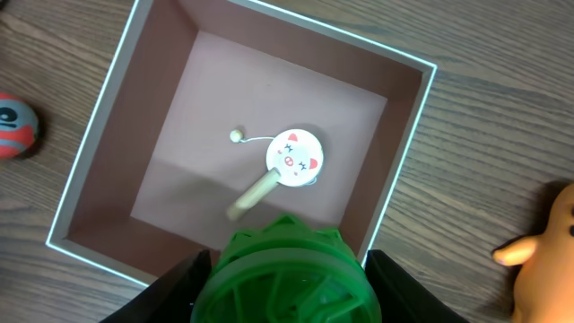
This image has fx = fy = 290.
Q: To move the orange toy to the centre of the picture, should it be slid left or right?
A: left
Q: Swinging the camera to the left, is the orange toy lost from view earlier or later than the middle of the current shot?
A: earlier
